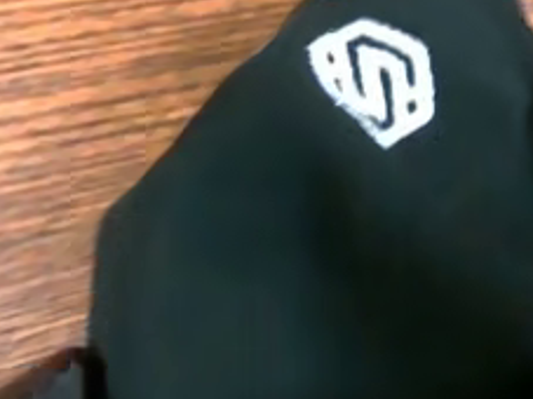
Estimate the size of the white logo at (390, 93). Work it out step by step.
True size: about 2.0 cm
Edges: (348, 24), (414, 133)
Size in the image = sqrt((414 - 348)^2 + (133 - 24)^2) = 127 px
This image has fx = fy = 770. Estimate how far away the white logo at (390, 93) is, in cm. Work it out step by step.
Distance from the camera = focal length * true size / size in the image = 770 * 2.0 / 127 = 12.1 cm
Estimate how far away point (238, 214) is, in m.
0.109
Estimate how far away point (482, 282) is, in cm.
11.6
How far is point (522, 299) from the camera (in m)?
0.117
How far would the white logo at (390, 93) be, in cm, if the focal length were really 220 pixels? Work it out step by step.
Distance from the camera = focal length * true size / size in the image = 220 * 2.0 / 127 = 3.5 cm
